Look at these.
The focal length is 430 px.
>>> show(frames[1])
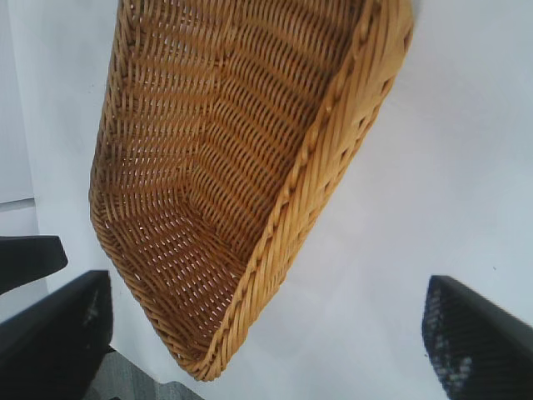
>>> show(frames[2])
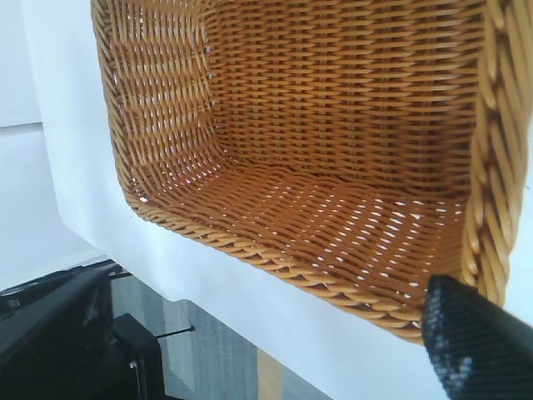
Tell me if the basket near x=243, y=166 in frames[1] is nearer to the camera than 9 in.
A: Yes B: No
B
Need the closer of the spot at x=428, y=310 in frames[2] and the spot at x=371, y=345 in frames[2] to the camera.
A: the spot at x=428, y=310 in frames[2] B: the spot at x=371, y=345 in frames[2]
A
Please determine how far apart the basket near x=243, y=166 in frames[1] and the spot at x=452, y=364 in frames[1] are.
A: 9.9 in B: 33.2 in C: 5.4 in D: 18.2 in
A
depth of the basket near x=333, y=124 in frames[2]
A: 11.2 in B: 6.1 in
A
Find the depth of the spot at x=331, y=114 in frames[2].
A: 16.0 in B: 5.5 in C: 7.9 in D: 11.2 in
D
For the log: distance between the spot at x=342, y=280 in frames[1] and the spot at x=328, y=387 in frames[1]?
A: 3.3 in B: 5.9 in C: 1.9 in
A
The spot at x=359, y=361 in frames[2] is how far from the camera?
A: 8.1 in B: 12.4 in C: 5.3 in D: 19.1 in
B
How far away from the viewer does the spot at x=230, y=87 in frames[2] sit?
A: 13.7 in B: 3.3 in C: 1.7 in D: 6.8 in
A
